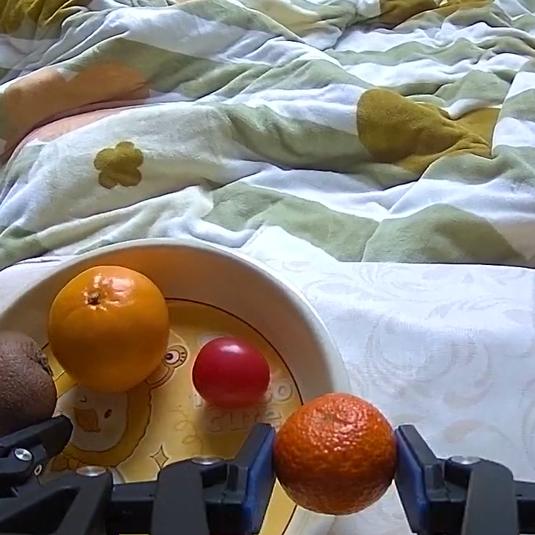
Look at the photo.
**Question:** Is the width of the red tomato above 1 cm? Answer in JSON.
**Answer:** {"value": true}

**Question:** If I'm looking through this camera, how far away is the kiwi located at (0, 389)? Report lengths in cm. Answer in JSON.
**Answer:** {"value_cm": 18}

